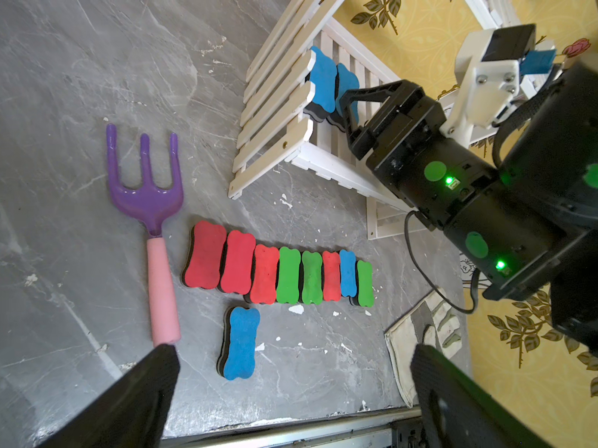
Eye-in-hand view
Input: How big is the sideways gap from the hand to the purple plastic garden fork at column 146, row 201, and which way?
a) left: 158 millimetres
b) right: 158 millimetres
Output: a) left: 158 millimetres
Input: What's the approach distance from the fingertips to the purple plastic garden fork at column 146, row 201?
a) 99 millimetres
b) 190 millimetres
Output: b) 190 millimetres
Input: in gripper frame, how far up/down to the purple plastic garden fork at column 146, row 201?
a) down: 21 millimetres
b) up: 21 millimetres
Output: a) down: 21 millimetres
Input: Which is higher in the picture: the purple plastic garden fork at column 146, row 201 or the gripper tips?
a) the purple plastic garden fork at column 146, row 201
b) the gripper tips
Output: a) the purple plastic garden fork at column 146, row 201
